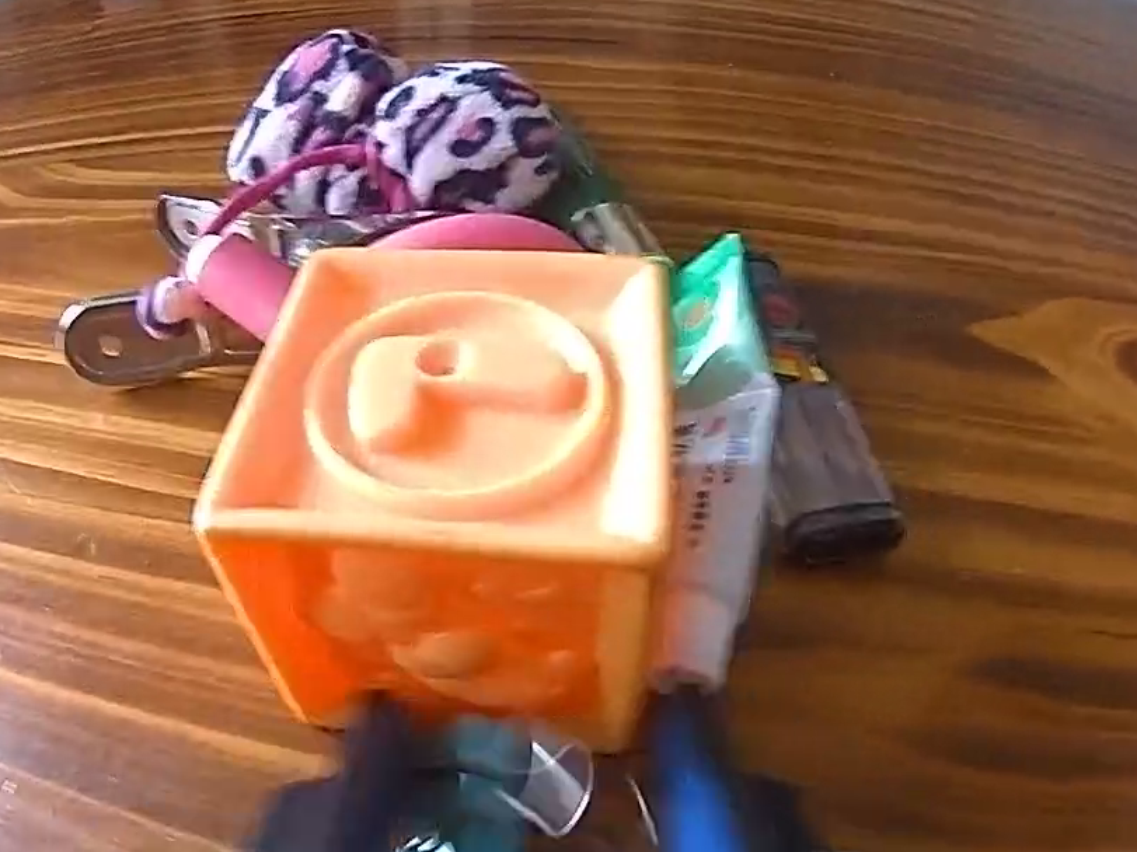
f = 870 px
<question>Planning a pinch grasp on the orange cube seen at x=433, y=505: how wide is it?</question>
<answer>I'd say 5.3cm.</answer>
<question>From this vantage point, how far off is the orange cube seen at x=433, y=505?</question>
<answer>Looks like 9.6cm.</answer>
